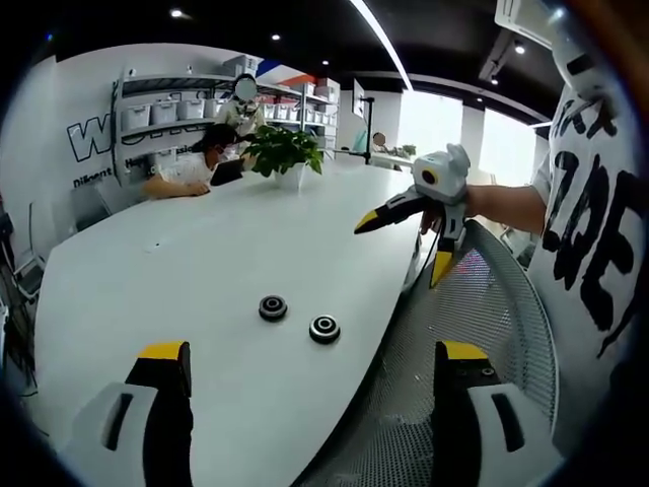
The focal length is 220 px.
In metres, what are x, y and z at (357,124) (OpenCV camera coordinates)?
(0.891, -3.135, 4.777)

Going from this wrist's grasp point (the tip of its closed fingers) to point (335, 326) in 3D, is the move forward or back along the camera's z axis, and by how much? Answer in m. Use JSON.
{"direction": "forward", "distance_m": 0.175}

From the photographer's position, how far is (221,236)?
21.15 inches

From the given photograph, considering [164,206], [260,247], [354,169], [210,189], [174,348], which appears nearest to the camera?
[174,348]

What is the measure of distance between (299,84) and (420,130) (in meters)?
3.040

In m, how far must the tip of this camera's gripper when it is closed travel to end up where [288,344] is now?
0.186

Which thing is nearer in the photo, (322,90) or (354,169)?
(354,169)

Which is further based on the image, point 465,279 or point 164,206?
point 164,206

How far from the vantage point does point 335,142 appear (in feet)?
14.331

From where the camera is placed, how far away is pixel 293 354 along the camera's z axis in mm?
263

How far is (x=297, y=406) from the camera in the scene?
199mm

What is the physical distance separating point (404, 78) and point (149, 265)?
5.126 meters

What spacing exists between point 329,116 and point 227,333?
458.9 cm

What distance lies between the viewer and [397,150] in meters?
3.648

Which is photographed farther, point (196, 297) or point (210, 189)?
point (210, 189)

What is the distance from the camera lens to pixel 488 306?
0.588 ft

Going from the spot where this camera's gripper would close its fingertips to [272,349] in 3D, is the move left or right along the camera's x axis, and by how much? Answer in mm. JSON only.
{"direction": "left", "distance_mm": 72}

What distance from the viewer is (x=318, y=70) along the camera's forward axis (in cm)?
354.0

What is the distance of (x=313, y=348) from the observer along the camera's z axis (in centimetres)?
27.4

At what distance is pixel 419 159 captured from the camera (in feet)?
0.835

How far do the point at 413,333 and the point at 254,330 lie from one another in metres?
0.237

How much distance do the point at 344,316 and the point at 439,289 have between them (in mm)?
158

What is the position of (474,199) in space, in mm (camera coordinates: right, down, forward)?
(245, -78, 278)

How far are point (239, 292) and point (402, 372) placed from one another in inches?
11.57

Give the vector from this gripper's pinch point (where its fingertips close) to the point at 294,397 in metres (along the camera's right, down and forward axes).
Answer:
(-0.036, 0.118, 0.094)

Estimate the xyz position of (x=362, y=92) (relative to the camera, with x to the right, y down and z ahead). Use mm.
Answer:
(423, -1632, 1811)

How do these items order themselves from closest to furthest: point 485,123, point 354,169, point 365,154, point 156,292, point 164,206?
1. point 156,292
2. point 164,206
3. point 354,169
4. point 365,154
5. point 485,123
